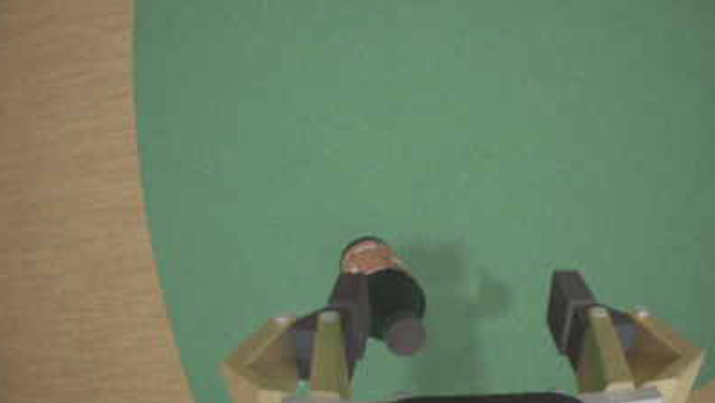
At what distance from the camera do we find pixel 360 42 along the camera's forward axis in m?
0.395

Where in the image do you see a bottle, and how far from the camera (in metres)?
(389, 295), 0.307 metres

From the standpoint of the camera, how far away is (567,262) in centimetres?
47.5

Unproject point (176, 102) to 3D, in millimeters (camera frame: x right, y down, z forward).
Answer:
(-176, -96, 380)

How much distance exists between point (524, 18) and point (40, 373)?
1.581 metres

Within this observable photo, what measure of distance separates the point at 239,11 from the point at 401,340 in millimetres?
325

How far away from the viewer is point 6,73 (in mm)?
906

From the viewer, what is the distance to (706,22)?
0.441 metres

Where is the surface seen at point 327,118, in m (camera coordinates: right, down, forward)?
(-0.030, -0.079, 0.405)

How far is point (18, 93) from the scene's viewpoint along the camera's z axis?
925mm

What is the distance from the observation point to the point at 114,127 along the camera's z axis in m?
0.994

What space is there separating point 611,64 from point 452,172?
0.812 feet

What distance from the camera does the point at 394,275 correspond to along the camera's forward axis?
32.3cm

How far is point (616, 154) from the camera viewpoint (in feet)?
1.500
